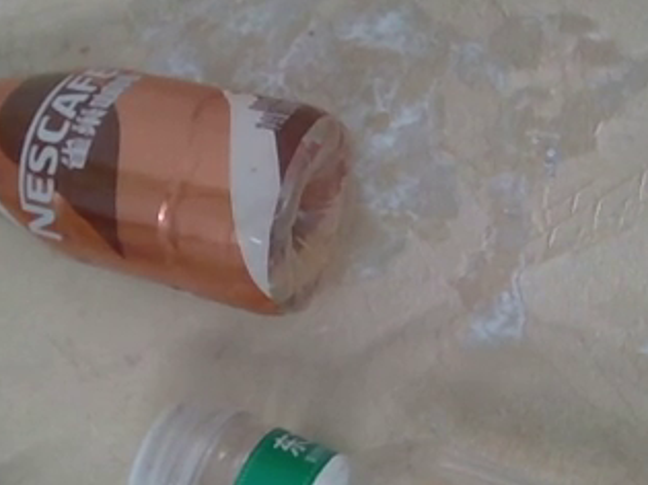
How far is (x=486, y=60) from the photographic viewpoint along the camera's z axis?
0.263 metres

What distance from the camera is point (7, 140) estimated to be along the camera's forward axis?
220mm

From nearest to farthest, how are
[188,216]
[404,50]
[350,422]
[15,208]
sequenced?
[188,216], [15,208], [350,422], [404,50]

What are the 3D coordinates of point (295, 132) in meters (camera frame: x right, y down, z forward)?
(-0.007, -0.027, 0.201)

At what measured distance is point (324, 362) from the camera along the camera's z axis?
0.250 meters

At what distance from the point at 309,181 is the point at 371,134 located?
0.063 m

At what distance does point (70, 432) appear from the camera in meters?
0.255

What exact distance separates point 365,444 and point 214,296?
0.068 meters

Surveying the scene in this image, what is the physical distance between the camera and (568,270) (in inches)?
9.70

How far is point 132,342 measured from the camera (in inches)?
10.18

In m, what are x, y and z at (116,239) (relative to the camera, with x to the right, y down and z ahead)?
(-0.055, -0.001, 0.212)

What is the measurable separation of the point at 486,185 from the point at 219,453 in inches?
4.54

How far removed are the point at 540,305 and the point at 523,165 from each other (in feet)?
0.144

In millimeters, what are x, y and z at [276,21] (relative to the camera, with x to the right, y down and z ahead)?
(-16, -75, 274)

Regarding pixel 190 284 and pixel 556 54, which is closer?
pixel 190 284

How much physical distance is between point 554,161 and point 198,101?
4.48 inches

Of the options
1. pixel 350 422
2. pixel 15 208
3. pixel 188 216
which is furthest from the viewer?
pixel 350 422

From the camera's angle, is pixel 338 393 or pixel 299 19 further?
pixel 299 19

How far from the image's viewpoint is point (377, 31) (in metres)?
0.269

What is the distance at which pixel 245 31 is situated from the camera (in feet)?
0.902

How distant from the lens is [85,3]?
0.285 metres

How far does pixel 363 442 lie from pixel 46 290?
0.375 ft

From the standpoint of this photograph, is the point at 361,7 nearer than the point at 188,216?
No
